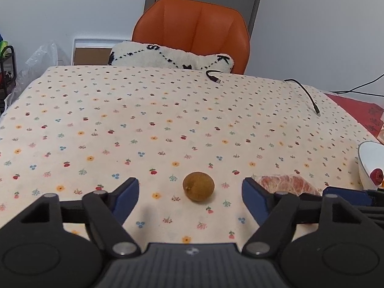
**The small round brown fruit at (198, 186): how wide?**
roughly 0.029 metres

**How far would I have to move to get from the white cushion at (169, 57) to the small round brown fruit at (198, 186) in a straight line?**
roughly 0.718 metres

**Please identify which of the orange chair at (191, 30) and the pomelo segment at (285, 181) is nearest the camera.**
the pomelo segment

